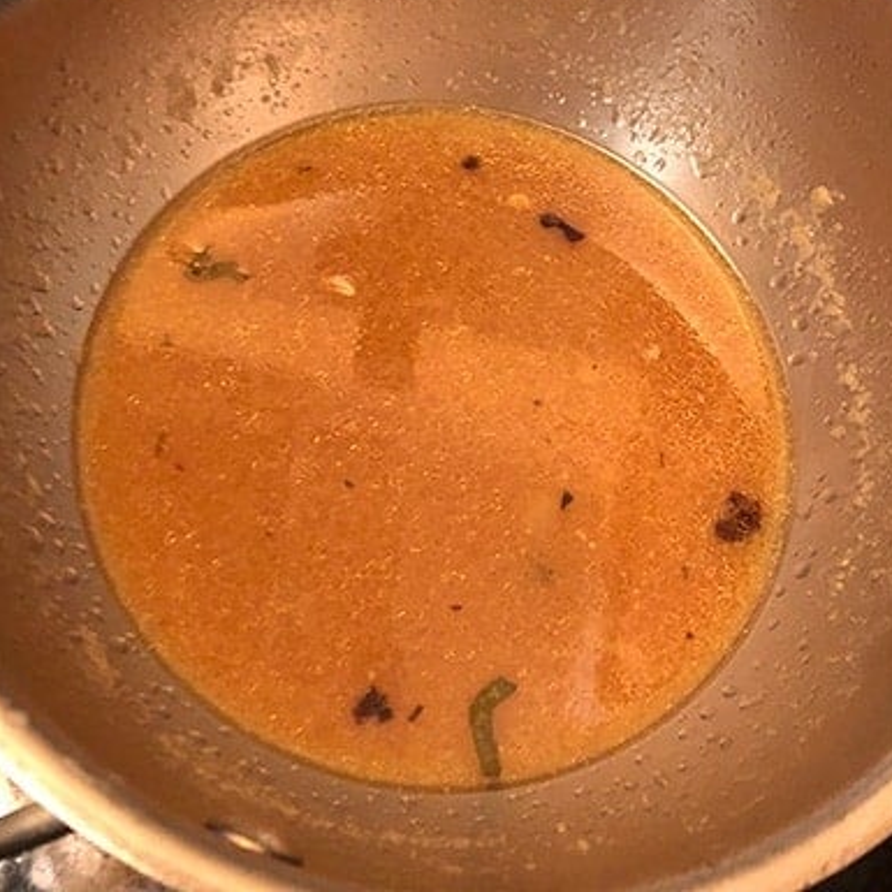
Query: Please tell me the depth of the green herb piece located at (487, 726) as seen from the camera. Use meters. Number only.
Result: 0.433
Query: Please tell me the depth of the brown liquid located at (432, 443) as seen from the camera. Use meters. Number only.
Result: 0.458
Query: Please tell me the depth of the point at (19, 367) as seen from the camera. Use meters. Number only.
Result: 0.440
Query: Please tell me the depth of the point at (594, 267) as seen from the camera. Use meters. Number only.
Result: 0.483
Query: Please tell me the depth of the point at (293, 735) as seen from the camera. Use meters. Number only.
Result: 0.427
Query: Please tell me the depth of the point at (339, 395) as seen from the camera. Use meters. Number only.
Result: 0.461
